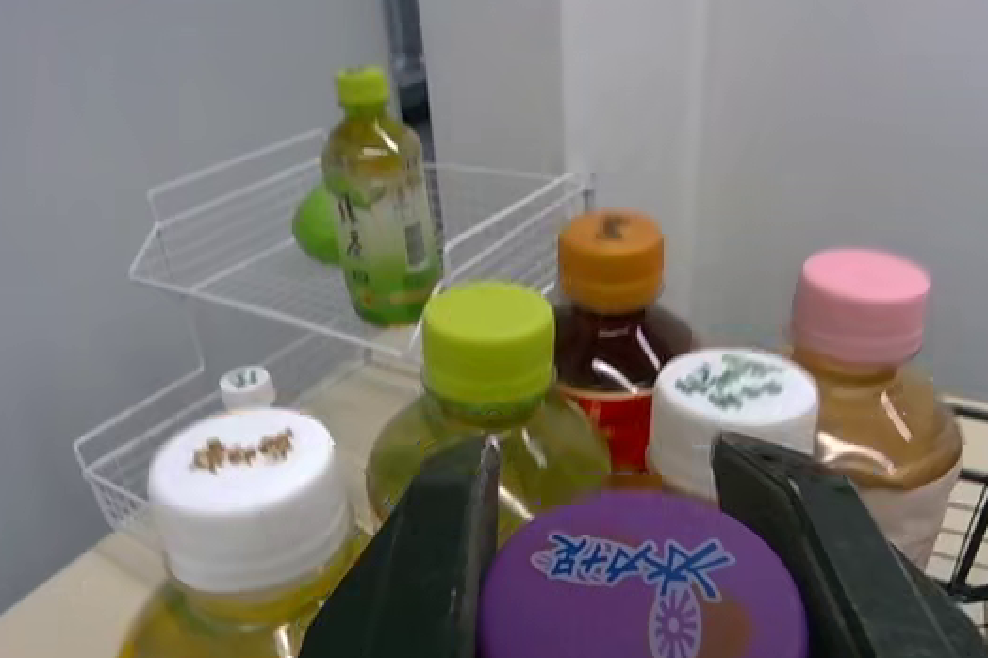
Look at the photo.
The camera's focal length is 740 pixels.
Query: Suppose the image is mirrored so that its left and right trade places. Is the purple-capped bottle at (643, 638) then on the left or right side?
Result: left
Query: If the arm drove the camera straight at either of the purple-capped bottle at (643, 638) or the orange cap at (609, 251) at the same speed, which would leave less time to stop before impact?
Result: the purple-capped bottle
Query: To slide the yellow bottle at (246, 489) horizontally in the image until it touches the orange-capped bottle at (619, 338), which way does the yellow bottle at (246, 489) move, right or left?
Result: right
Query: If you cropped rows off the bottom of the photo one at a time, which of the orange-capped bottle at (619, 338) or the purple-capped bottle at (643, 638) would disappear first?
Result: the purple-capped bottle
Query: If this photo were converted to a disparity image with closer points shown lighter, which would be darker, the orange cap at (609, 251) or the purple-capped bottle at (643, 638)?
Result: the orange cap
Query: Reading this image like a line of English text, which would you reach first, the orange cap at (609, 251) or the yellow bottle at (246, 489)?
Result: the yellow bottle
